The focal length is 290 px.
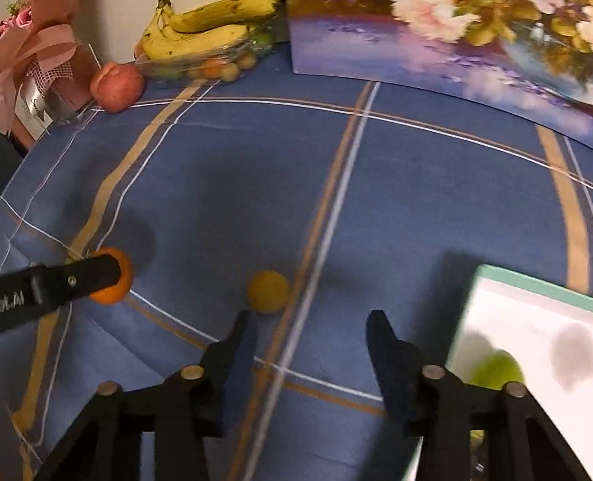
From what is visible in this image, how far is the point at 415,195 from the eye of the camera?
201mm

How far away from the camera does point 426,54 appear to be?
233 mm

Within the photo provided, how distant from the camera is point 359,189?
0.211m

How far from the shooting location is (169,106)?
317mm

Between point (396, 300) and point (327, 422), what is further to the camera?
point (396, 300)

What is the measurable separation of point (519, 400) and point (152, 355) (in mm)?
210

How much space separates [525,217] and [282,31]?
1.225 feet

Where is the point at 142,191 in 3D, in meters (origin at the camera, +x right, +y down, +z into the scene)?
(-0.149, -0.047, 0.250)

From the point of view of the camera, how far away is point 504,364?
0.378 feet

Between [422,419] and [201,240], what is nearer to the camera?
[422,419]

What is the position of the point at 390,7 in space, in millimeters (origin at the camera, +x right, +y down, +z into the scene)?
(90, -233, 208)

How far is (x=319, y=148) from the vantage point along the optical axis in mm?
236

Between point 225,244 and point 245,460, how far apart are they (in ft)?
0.493

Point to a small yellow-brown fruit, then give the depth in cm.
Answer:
[268, 292], 17.1 cm

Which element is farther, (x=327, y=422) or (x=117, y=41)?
(x=117, y=41)

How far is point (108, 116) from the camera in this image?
1.154ft

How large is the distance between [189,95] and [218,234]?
228 mm

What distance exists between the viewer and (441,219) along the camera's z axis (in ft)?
0.619
